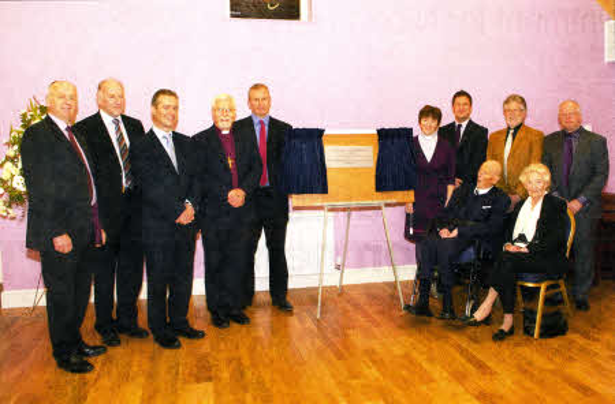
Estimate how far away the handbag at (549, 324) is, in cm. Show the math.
Endpoints: (522, 322), (568, 324)
Physical size ≈ 34.4 cm
Size in the image = √((568 - 522)² + (324 - 322)²) = 46 px
Focal length ≈ 480 px
Distance = focal length × physical size / size in the image = 480 × 34.4 / 46 = 359.0 cm
